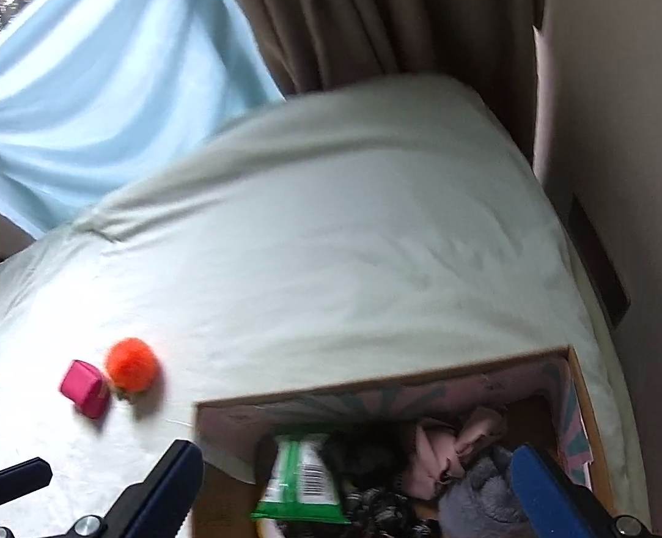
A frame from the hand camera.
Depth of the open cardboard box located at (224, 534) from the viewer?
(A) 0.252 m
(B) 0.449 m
(A) 0.252 m
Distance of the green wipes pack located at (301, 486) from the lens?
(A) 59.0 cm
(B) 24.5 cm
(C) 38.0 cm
(B) 24.5 cm
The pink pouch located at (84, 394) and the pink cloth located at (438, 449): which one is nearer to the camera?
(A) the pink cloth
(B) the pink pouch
(A) the pink cloth
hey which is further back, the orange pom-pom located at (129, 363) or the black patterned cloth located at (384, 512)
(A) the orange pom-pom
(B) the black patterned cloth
(A) the orange pom-pom
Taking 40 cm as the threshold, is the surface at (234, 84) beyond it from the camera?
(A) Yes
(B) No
(A) Yes
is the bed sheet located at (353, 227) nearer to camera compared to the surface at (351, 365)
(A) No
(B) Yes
(A) No
